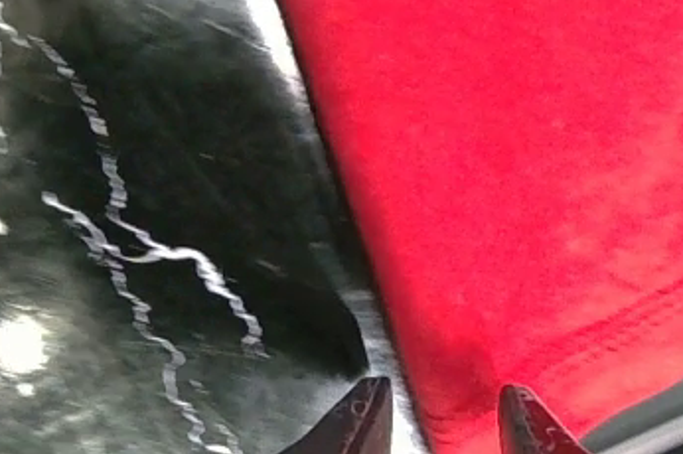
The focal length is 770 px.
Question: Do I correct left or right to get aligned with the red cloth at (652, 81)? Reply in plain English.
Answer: Relative to the end effector, the red cloth falls on the right.

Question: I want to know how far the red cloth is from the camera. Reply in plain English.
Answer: From where the picture was taken, the red cloth is about 143 mm away.

